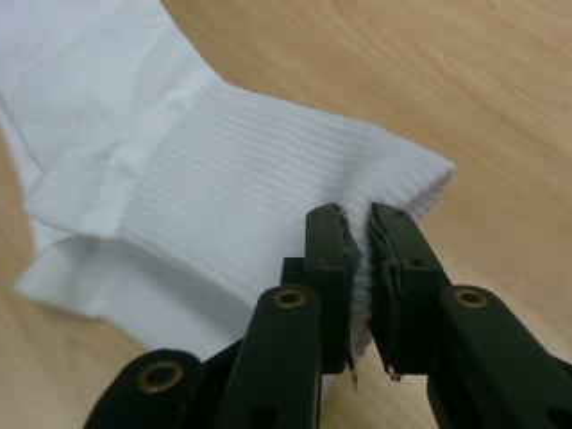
How far is pixel 168,154 to the sock @ 238,179?
(A) 6 cm (B) 3 cm
B
Camera distance of the sock @ 238,179?
(A) 25 cm (B) 45 cm (C) 14 cm
C
How far does the camera sit from pixel 328,168?
(A) 41 cm (B) 23 cm (C) 74 cm (D) 12 cm
D
Kindly provide the distance between pixel 54,404 and pixel 540,279.
(A) 39 cm (B) 21 cm (C) 11 cm (D) 6 cm
B
I'm wondering how far pixel 279,115 is from pixel 328,168.
(A) 3 cm (B) 7 cm (C) 2 cm
A
how far is it pixel 100,353 to pixel 52,356
(A) 2 cm (B) 4 cm
A
